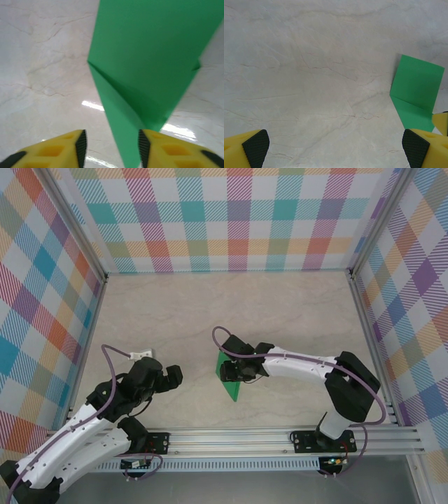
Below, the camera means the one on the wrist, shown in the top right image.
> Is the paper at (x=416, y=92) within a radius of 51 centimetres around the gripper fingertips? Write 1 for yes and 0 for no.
1
